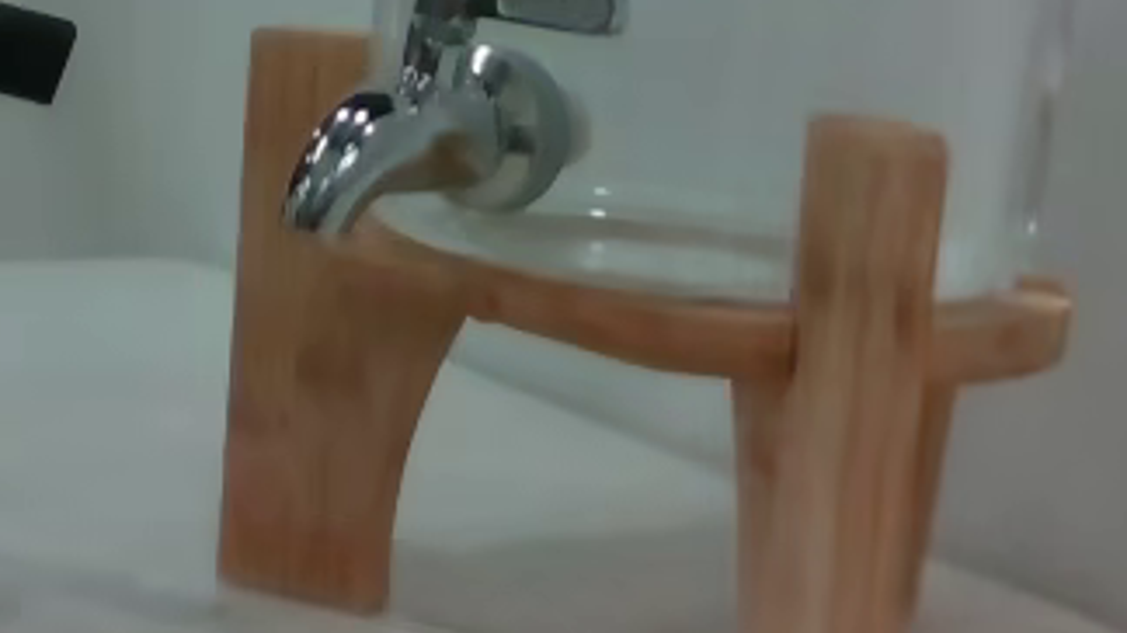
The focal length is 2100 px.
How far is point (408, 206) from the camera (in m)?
0.46
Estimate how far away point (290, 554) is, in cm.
54.4
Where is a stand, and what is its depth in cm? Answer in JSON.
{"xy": [850, 373], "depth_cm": 40.3}
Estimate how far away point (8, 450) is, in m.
0.66
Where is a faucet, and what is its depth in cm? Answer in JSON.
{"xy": [471, 126], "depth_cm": 43.1}
